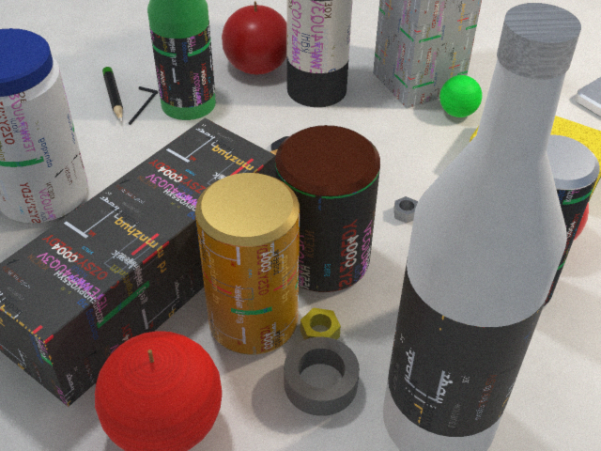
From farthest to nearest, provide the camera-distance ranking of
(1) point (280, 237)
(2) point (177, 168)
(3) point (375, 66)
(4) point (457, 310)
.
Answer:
(3) point (375, 66), (2) point (177, 168), (1) point (280, 237), (4) point (457, 310)

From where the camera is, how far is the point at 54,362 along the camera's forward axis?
0.494 m

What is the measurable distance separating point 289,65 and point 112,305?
1.088 feet

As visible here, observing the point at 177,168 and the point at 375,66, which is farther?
the point at 375,66

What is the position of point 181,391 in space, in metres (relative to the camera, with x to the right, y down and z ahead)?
(-0.070, 0.098, 0.463)

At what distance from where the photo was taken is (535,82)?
0.316 meters

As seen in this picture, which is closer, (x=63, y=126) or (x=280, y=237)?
(x=280, y=237)

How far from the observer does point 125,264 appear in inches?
20.45

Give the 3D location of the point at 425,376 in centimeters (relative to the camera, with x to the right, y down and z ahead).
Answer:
(7.1, 8.5, 44.1)

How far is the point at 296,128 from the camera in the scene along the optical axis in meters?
0.741

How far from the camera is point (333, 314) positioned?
0.570 meters

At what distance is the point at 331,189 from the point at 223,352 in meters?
0.144

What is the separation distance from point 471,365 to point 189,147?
0.290m

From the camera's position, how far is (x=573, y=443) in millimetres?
515

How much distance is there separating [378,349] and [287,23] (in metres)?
0.325

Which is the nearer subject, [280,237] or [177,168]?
[280,237]

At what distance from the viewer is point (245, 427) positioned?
0.521m

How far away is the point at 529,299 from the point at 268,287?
18.1cm

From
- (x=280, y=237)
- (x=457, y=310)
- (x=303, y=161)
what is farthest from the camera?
(x=303, y=161)

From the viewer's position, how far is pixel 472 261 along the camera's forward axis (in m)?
0.367

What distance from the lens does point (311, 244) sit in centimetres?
56.1

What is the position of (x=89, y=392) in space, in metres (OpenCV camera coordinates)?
(-0.145, 0.115, 0.538)

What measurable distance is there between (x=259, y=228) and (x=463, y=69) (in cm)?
37.1
